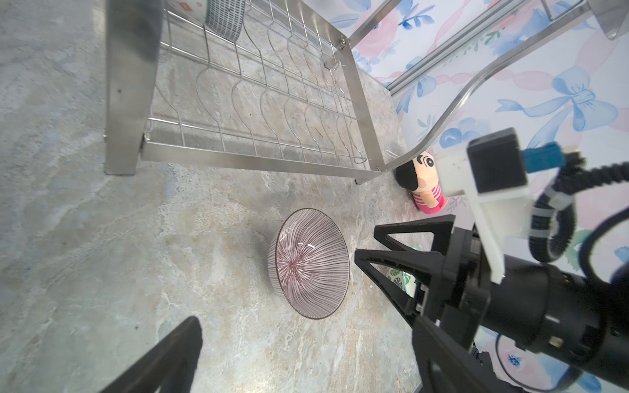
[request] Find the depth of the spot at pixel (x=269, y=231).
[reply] around 28.7cm
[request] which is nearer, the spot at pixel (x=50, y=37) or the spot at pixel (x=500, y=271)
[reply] the spot at pixel (x=500, y=271)
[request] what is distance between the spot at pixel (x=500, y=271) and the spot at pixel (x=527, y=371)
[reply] around 69.0cm
